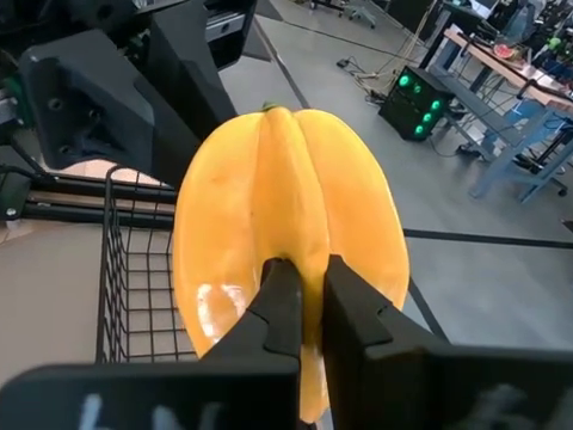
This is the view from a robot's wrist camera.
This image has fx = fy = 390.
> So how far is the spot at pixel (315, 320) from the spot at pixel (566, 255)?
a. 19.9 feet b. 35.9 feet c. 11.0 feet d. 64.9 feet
c. 11.0 feet
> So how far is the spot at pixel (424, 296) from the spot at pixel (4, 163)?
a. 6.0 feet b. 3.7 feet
a. 6.0 feet
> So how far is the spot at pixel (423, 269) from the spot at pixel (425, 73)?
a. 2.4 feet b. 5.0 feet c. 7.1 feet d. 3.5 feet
c. 7.1 feet
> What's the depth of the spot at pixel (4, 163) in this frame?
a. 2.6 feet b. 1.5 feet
b. 1.5 feet
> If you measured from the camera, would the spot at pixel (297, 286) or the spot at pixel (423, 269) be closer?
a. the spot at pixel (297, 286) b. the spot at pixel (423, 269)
a. the spot at pixel (297, 286)
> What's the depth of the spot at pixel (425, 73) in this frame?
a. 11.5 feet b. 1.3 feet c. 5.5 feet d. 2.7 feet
a. 11.5 feet
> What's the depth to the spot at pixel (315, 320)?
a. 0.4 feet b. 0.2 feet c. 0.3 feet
c. 0.3 feet
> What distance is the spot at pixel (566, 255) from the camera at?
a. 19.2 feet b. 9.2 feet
b. 9.2 feet
